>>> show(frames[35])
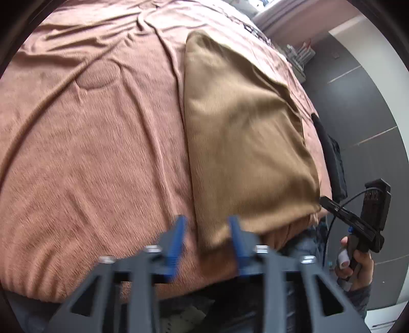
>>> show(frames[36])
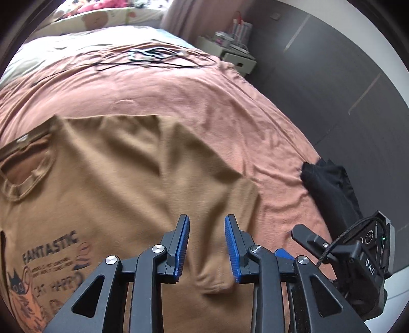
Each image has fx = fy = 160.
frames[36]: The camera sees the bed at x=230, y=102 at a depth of 12.7 in.
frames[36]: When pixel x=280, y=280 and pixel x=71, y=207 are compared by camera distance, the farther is pixel x=71, y=207.
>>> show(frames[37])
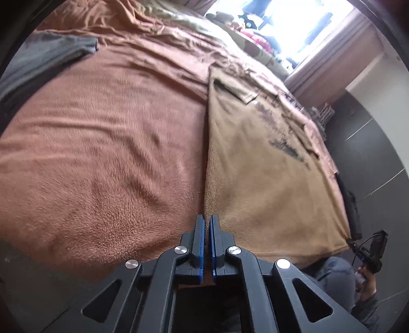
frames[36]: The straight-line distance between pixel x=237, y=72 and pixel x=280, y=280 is 28.4 in.
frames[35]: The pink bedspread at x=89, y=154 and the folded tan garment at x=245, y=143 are 6.3 in apart.
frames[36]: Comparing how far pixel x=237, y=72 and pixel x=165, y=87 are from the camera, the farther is pixel x=237, y=72.
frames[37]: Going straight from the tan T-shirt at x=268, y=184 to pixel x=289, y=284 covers 7.6 in.
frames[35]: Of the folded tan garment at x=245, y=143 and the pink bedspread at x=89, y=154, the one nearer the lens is the pink bedspread.
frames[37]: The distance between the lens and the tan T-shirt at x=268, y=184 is 9.0 in.
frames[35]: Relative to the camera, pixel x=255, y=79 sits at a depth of 9.7 in.
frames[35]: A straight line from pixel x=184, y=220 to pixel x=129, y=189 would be 1.9 in long.
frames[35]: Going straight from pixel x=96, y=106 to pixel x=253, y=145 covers 7.0 in.
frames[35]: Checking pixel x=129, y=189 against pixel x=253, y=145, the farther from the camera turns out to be pixel x=253, y=145.
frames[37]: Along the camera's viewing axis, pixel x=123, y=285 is 1.9 in out.
